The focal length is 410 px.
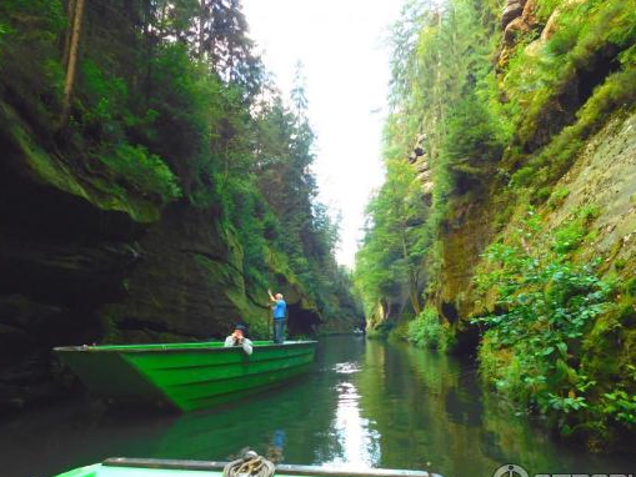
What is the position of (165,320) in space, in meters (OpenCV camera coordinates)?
(-4.89, 2.62, 12.90)

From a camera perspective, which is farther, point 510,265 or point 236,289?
point 236,289

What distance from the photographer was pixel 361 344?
107 ft

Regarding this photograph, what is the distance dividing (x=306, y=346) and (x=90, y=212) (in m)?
7.64

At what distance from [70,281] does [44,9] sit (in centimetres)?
669

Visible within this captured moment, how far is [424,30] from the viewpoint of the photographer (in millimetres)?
33808

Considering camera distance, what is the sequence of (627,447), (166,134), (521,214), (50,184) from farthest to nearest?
1. (166,134)
2. (521,214)
3. (50,184)
4. (627,447)

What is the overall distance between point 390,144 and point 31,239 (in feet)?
128

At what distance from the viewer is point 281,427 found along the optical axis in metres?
6.92

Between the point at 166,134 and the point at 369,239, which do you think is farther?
the point at 369,239

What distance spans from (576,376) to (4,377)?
9.90 m

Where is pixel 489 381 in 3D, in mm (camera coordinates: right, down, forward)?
(3822, 3205, 9299)

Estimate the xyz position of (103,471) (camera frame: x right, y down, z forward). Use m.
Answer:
(-1.37, 1.48, 2.55)

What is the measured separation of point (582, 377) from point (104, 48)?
49.8 ft

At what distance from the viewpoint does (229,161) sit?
21.3 metres

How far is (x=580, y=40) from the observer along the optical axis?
10881 millimetres

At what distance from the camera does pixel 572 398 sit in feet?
15.7

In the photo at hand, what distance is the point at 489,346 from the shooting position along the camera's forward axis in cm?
954

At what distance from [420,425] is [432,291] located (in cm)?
1731

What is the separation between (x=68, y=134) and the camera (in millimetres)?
8815

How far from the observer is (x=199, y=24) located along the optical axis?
837 inches

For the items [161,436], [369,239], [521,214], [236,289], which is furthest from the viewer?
[369,239]
